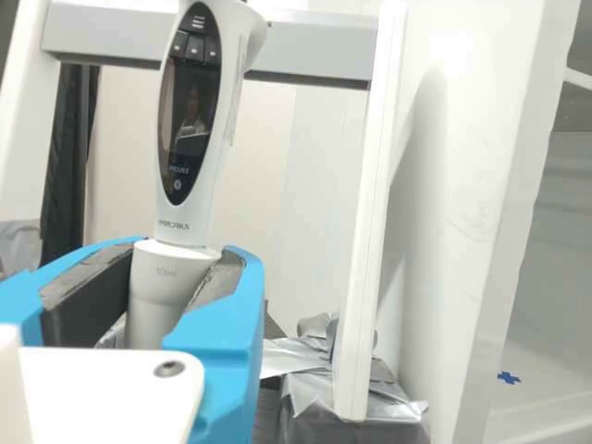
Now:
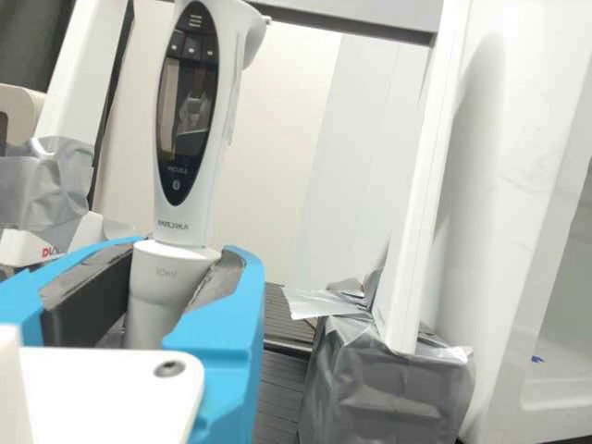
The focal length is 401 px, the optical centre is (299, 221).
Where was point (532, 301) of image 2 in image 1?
[485, 349]
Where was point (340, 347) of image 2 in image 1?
[292, 417]
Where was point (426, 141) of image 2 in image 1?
[364, 198]
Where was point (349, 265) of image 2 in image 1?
[320, 297]
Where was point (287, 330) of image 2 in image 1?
hidden
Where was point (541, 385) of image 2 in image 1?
[512, 415]
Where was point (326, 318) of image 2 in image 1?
[284, 378]
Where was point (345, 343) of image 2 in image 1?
[295, 414]
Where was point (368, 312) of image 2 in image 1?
[328, 361]
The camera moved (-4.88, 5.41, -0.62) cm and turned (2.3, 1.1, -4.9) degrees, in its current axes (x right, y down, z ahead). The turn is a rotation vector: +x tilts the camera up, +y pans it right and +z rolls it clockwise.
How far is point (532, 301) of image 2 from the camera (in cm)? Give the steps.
In image 1: (485, 349)
Lens distortion: small
Without the rotation = (485, 349) rotated by (-2.3, -1.1, 4.9) degrees = (466, 381)
Parallax in y = 381 - 301 = 80 px
Pixels from centre = 381 - 221 = 160 px
Depth = (focal length * move down - pixels from centre * move ahead) / parallax = (401 * 5.41 - 160 * (-0.62)) / 80 = (2169.41 - (-99.2)) / 80 = 2268.61 / 80 = 28.4 cm
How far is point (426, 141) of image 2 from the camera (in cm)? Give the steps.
In image 1: (364, 198)
Lens distortion: small
Without the rotation = (364, 198) rotated by (-2.3, -1.1, 4.9) degrees = (357, 219)
Parallax in y = 219 - 141 = 78 px
Pixels from centre = 219 - 221 = -2 px
Depth = (focal length * move down - pixels from centre * move ahead) / parallax = (401 * 5.41 - (-2) * (-0.62)) / 78 = (2169.41 - 1.24) / 78 = 2168.17 / 78 = 27.8 cm
